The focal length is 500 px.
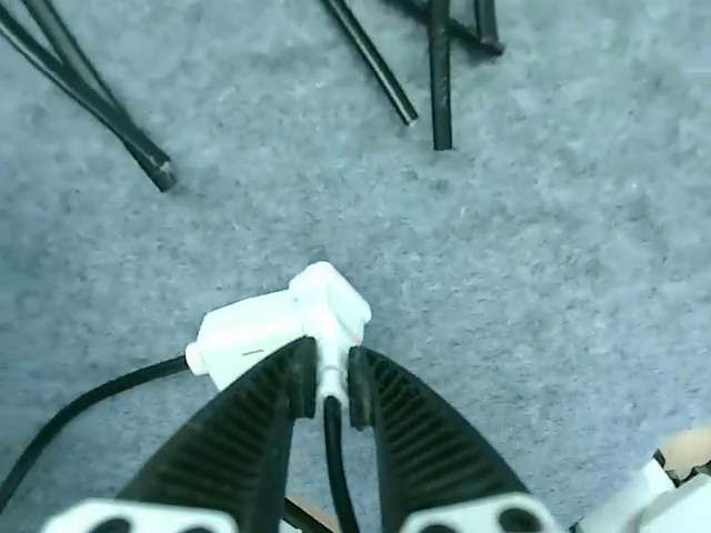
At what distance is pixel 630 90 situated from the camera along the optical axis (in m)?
0.14

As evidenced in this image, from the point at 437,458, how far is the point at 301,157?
0.09 meters

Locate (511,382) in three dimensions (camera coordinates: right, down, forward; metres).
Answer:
(0.057, 0.046, 0.199)

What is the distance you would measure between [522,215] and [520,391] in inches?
3.08

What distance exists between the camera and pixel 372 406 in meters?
0.11

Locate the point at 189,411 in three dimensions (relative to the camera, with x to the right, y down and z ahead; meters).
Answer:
(-0.067, 0.055, 0.190)

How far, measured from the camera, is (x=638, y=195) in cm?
16.2

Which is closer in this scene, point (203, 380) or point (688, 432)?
point (203, 380)

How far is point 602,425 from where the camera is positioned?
0.22m

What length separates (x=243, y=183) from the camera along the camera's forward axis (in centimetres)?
14.7

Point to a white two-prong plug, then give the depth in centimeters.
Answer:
(283, 324), 14.7 centimeters

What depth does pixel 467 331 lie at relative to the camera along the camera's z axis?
0.603 feet

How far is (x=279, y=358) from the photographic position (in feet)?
0.39

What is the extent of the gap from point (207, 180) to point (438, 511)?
0.11 m

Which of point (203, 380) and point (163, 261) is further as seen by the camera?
point (203, 380)

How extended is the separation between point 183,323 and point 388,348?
72 mm

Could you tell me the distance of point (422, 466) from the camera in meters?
0.09

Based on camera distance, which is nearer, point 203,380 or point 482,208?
point 482,208
